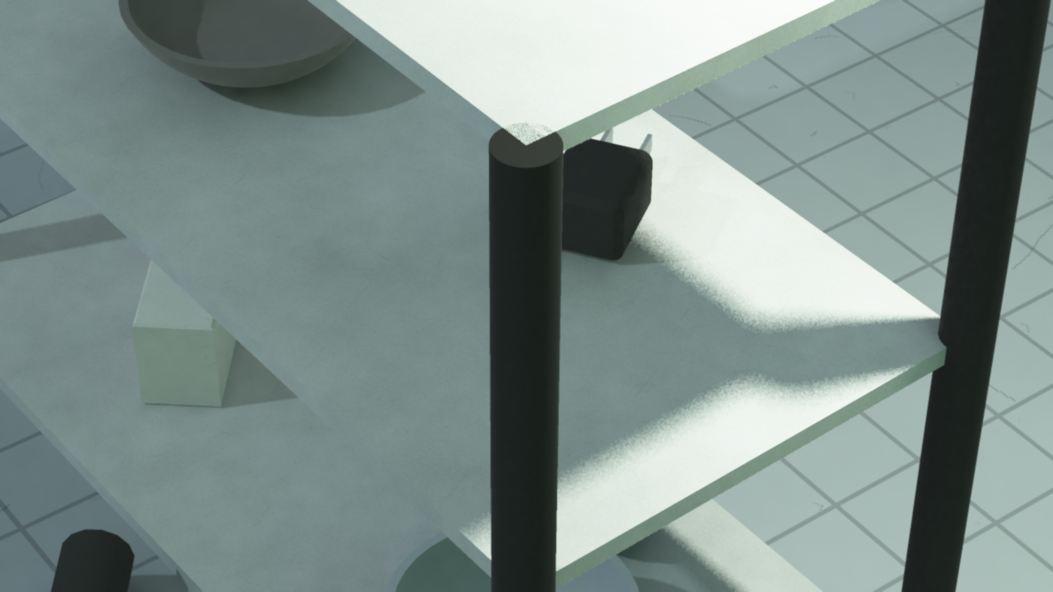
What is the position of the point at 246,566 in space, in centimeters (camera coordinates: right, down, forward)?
(-9.5, 9.1, 88.0)

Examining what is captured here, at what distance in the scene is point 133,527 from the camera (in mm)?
901

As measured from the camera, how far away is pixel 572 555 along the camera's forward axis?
685 mm

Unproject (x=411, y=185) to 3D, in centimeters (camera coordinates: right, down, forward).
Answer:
(-3.6, -3.4, 80.6)

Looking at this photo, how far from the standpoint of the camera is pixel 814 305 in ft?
2.502

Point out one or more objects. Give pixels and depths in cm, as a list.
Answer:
- plug (605, 195): 76.6 cm

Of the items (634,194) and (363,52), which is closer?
(634,194)

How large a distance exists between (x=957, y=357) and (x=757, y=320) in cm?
5.8

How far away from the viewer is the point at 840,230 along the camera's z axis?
1.031 m

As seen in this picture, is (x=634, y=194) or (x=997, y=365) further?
(x=997, y=365)

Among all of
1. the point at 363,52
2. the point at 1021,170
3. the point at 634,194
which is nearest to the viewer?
the point at 1021,170

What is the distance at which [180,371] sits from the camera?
3.049 feet

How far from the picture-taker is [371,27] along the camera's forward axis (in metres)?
0.617

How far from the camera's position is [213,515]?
0.898 meters

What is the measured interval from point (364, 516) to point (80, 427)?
0.370 feet

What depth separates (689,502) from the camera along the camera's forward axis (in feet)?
2.310

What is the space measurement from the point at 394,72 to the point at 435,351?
13.9 cm

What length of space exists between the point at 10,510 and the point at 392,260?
211 millimetres
